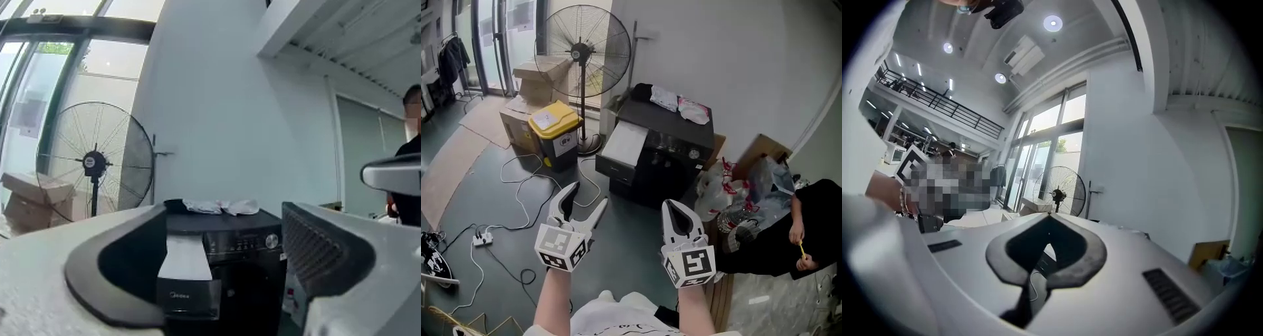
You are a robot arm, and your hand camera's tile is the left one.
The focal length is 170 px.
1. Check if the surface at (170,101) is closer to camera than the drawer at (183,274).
no
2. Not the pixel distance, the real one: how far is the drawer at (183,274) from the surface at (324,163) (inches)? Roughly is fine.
75 in
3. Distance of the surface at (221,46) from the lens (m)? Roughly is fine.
1.47 m
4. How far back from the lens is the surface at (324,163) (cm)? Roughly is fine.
173 cm
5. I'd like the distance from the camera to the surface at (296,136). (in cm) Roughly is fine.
164 cm
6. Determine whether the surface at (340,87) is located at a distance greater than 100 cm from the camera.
yes
